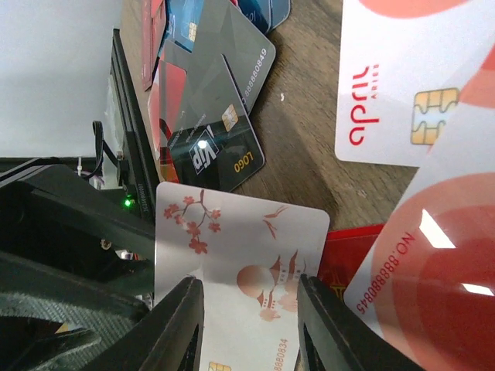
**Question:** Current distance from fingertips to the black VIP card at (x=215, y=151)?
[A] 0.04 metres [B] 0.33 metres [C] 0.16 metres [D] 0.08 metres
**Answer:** D

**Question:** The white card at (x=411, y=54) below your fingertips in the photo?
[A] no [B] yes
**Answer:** A

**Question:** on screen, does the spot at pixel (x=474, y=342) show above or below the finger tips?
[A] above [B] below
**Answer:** B

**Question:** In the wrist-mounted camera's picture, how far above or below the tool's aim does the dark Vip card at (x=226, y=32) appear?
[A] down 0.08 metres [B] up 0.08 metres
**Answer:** B

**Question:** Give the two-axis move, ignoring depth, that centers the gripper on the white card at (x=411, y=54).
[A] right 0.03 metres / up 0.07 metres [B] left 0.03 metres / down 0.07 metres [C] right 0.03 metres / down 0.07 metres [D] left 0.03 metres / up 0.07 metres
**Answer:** A

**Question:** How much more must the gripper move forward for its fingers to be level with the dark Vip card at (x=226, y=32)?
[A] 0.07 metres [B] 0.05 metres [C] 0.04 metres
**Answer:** A

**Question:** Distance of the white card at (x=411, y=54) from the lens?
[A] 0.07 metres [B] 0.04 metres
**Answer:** A

